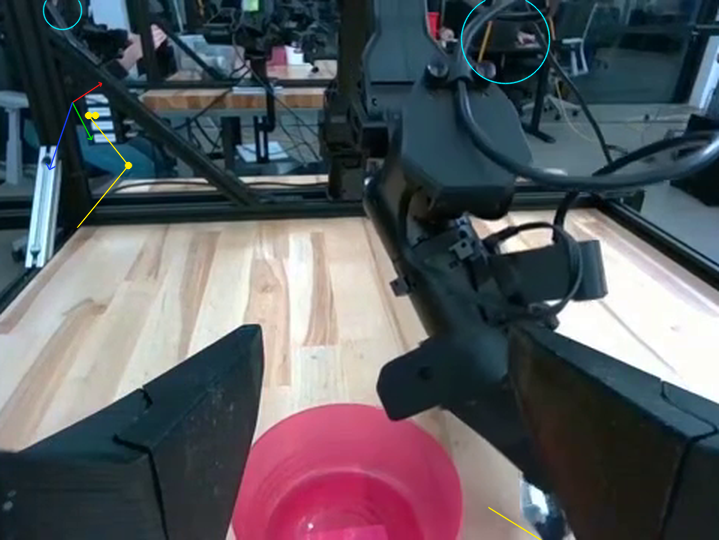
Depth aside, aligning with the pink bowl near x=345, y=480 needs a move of 1 cm to the left and 18 cm down.
